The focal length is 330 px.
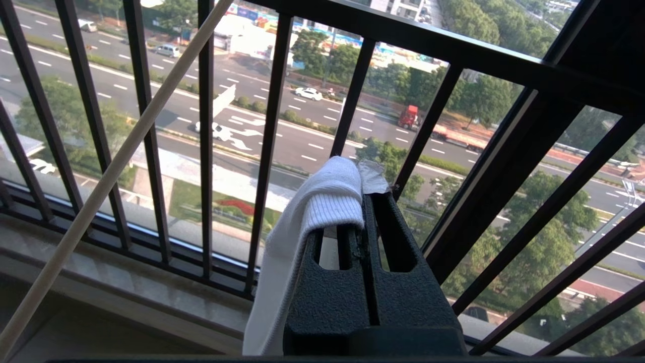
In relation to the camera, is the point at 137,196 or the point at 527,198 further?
the point at 137,196

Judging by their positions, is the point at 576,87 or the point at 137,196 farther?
the point at 137,196

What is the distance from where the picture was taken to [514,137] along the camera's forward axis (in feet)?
1.544

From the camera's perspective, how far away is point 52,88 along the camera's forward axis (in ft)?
1.999

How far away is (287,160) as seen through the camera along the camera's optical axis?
0.572 m

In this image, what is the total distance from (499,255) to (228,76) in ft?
1.874

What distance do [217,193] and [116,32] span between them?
12.69 inches

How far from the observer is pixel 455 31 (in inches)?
16.47

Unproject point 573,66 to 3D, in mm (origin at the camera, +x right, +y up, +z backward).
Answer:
(319, 152, -405)

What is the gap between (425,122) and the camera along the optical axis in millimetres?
469

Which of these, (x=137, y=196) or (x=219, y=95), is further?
(x=137, y=196)

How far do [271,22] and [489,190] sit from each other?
434 millimetres

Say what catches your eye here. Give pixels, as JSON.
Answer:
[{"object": "hanger", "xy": [109, 177]}, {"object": "garment", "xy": [302, 227]}]

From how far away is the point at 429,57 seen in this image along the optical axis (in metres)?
0.427

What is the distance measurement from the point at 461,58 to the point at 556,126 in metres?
0.181

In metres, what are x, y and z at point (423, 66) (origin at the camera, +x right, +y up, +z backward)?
(0.137, 0.160, -0.434)

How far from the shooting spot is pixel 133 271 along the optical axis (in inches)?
31.62

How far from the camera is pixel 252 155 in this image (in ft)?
1.941
